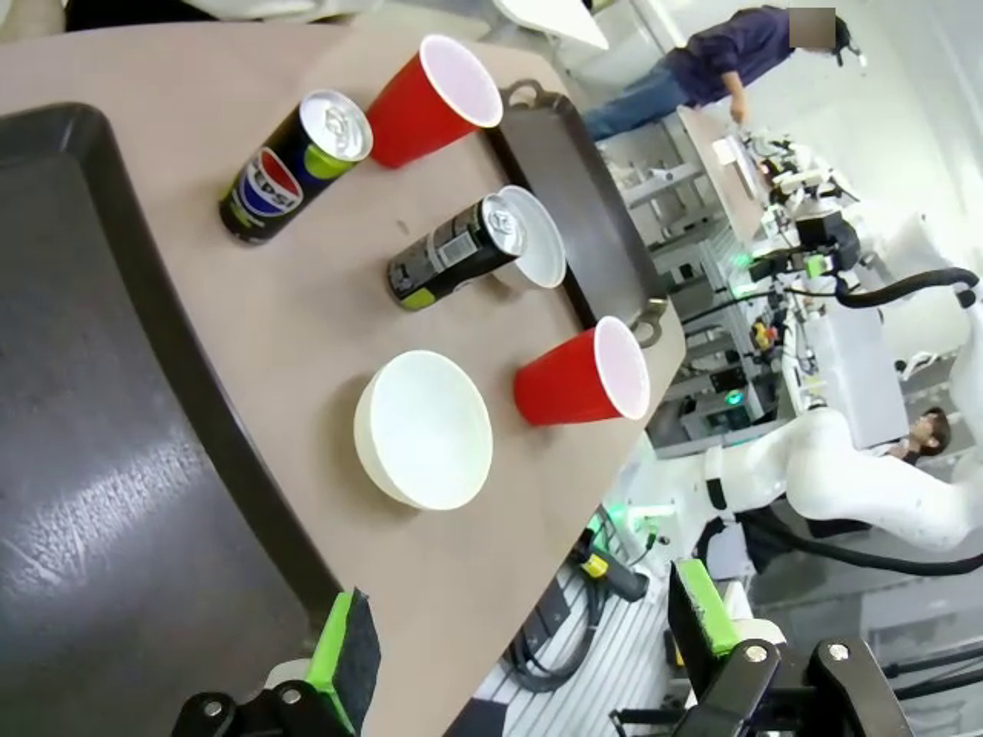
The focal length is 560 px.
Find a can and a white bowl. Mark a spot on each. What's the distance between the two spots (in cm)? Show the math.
Can: pixel (323, 138), depth: about 27.8 cm
White bowl: pixel (421, 415), depth: about 38.2 cm
Offset in the image plane: about 16.3 cm
Depth offset = 38.2 - 27.8 = 10.4 cm
Straight-line distance = sqrt(offset in the image plane^2 + depth offset^2) = sqrt(16.3^2 + 10.4^2) = 19.3 cm
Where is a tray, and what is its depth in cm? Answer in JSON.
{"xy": [145, 594], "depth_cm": 24.1}
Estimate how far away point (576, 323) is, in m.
0.670
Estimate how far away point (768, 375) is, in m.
2.001
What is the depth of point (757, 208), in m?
2.107
